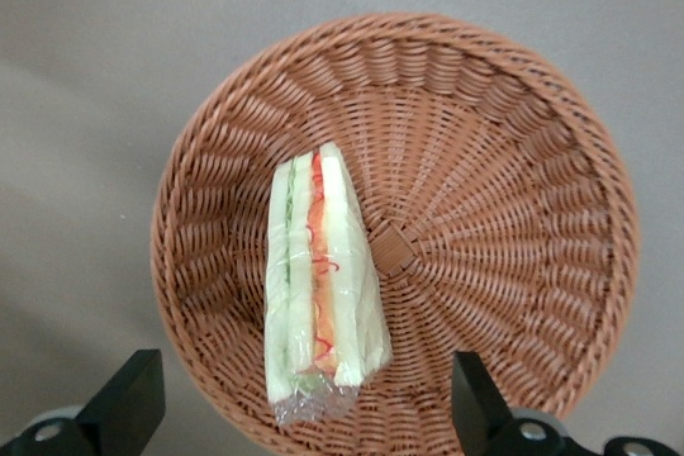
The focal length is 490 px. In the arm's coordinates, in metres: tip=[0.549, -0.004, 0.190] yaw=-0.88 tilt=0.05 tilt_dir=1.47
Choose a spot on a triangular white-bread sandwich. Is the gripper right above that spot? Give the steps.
Triangular white-bread sandwich: at (321, 275)
Going straight down, the gripper lands at: (329, 279)
Gap right in the image ≈ -0.005 m
Gap up in the image ≈ 0.002 m
Image right, in the arm's axes = (cos(yaw), sin(yaw)) = (cos(-0.88), sin(-0.88)) = (0.637, -0.771)
Image up, in the arm's axes = (-sin(yaw), cos(yaw)) = (0.771, 0.637)
Move = gap right × image right + gap up × image up = -0.005 × (0.637, -0.771) + 0.002 × (0.771, 0.637) = (-0.002, 0.005) m
Target = tip + move = (0.549, -0.004) + (-0.002, 0.005) = (0.547, 0.001) m
Length of the move = √((-0.002)² + 0.005²) = 0.005 m
Lined up (within 0.02 m)? 0.005 < 0.02, so yes
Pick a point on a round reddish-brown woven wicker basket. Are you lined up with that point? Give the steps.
Round reddish-brown woven wicker basket: at (497, 183)
Going straight down, the gripper lands at: (329, 279)
Gap right in the image ≈ 0.106 m
Gap up in the image ≈ 0.042 m
Image right, in the arm's axes = (cos(yaw), sin(yaw)) = (cos(-0.88), sin(-0.88)) = (0.637, -0.771)
Image up, in the arm's axes = (-sin(yaw), cos(yaw)) = (0.771, 0.637)
Move = gap right × image right + gap up × image up = 0.106 × (0.637, -0.771) + 0.042 × (0.771, 0.637) = (0.100, -0.055) m
Target = tip + move = (0.549, -0.004) + (0.100, -0.055) = (0.649, -0.059) m
Length of the move = √(0.100² + (-0.055)²) = 0.114 m
Lined up (within 0.02 m)? 0.114 ≥ 0.02, so no
